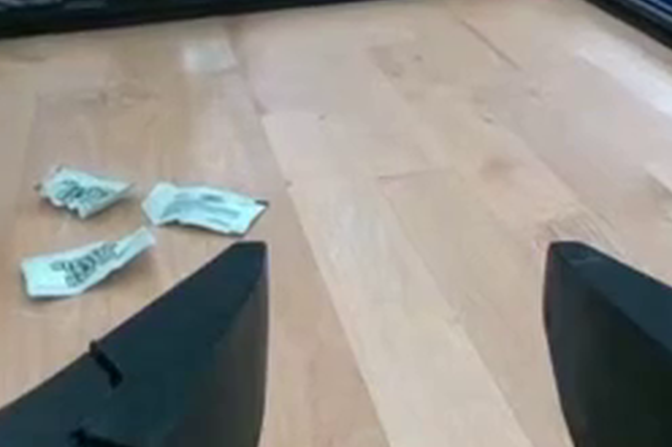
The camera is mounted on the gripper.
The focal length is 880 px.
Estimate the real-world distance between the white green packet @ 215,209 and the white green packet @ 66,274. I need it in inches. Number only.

3.2

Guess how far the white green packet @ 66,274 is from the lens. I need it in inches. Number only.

15.6

